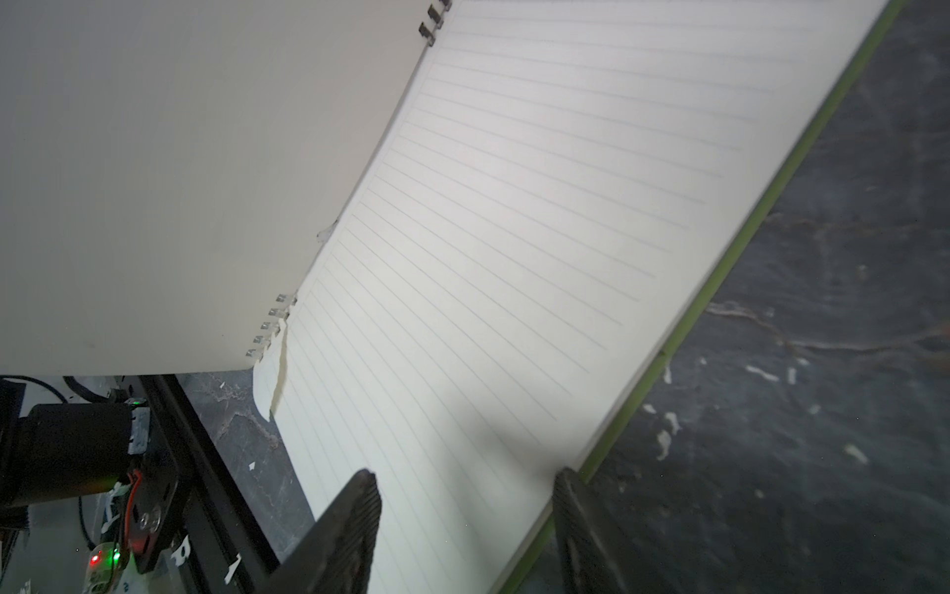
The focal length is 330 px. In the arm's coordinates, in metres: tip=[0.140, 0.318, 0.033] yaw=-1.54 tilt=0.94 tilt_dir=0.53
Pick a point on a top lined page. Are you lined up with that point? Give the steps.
Top lined page: at (595, 132)
Spot straight below the gripper: (505, 474)
Offset right in the image: about 0.043 m
Offset up in the image: about 0.110 m
Image right, in the arm's axes = (cos(yaw), sin(yaw)) = (cos(-1.54), sin(-1.54)) = (0.031, -1.000)
Image up, in the arm's axes = (-sin(yaw), cos(yaw)) = (1.000, 0.031)
Move = offset right * image right + offset up * image up = 0.043 * (0.031, -1.000) + 0.110 * (1.000, 0.031) = (0.111, -0.040) m
Target = tip + move = (0.140, 0.318) + (0.111, -0.040) = (0.251, 0.278) m
Length of the move = sqrt(0.111^2 + (-0.040)^2) = 0.118 m
Lined up (within 0.02 m)? 0.118 >= 0.02, so no
